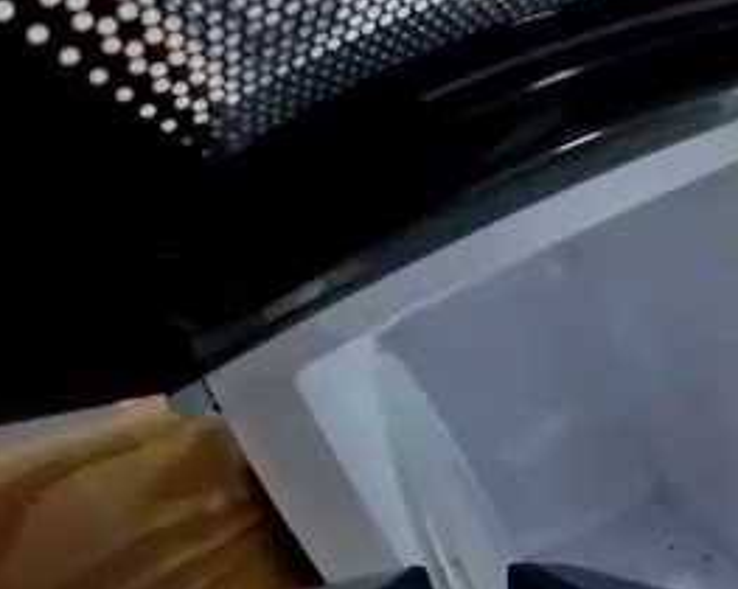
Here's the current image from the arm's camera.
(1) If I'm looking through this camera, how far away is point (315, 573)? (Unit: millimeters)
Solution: 158 millimeters.
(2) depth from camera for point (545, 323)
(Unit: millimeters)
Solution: 362 millimeters.
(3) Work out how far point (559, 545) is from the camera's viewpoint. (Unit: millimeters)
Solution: 337 millimeters.
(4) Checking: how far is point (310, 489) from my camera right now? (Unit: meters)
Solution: 0.136 meters.
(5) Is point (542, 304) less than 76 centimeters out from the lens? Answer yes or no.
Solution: Yes.
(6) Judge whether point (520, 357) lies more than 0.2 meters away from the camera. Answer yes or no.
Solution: Yes.
